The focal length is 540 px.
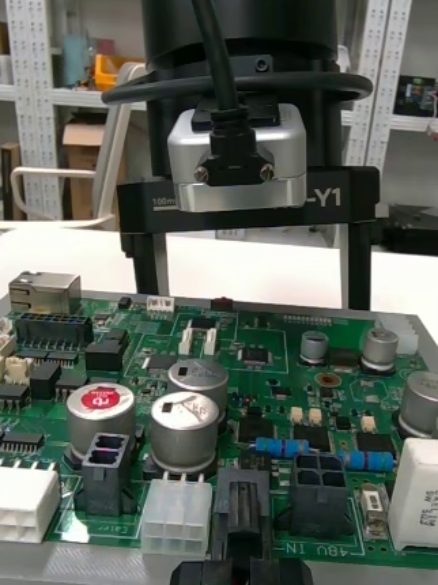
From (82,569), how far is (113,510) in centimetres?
1.6

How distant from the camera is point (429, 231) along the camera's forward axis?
251.8cm

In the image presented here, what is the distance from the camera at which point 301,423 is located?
6.56 inches

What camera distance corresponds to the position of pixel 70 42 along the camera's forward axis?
7.803 feet

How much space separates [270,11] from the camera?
222mm

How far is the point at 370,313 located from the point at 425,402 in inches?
3.82

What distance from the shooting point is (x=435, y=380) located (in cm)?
16.4

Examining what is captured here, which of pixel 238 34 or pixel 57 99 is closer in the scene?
pixel 238 34

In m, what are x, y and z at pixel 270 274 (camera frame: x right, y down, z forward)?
(0.069, -0.024, 0.718)

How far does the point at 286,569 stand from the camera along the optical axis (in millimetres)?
94

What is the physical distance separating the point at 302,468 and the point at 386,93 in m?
2.369

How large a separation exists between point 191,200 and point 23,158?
2.443 m

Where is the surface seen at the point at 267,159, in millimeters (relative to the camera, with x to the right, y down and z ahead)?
(14, -37, 154)

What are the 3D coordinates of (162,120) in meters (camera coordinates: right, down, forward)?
(-0.024, -0.075, 0.241)

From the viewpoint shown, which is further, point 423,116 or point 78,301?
point 423,116

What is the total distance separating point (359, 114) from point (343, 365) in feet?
7.583

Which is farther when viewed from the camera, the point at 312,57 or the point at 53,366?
the point at 312,57

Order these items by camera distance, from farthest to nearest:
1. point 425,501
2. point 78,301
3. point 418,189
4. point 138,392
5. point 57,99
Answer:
point 418,189 → point 57,99 → point 78,301 → point 138,392 → point 425,501

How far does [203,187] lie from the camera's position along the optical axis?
6.54 inches

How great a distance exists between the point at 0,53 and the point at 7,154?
44.2 cm

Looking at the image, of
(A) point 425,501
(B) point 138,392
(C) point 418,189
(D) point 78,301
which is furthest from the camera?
(C) point 418,189

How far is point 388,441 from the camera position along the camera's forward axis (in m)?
0.156

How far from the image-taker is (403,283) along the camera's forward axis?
29.12 inches
